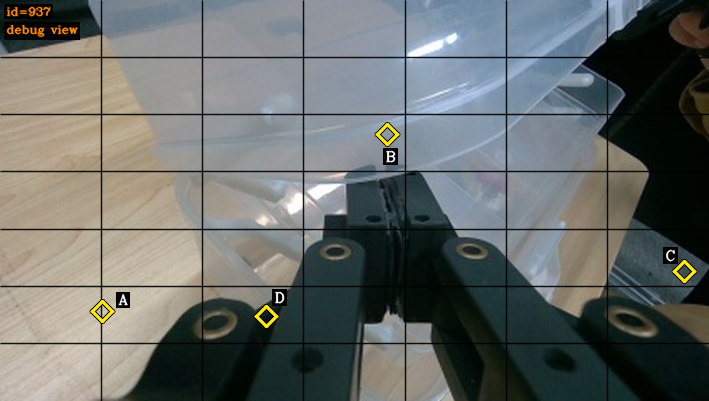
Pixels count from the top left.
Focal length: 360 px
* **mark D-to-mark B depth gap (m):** 0.03
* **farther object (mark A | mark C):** mark C
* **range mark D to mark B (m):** 0.06
